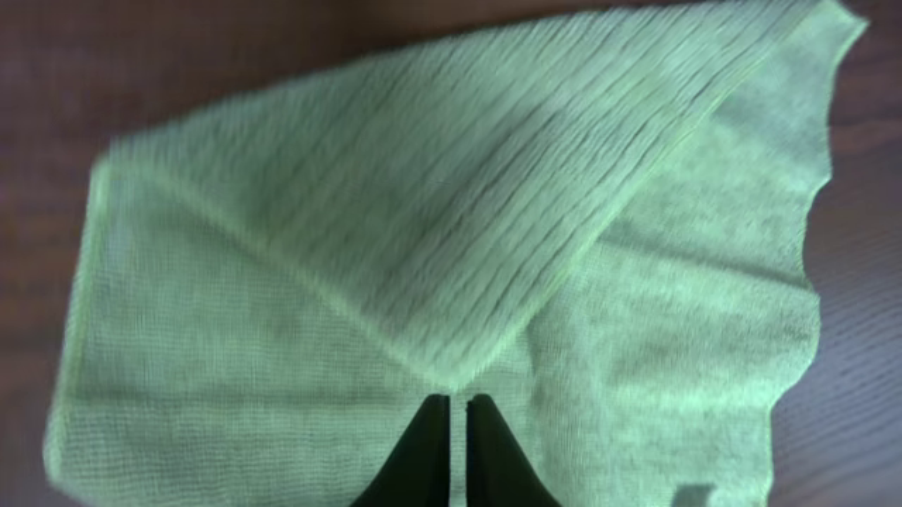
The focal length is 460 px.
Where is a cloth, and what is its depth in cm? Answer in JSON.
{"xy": [489, 213], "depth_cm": 18.0}
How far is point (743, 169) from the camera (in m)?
0.216
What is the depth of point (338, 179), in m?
0.167
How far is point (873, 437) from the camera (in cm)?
24.1
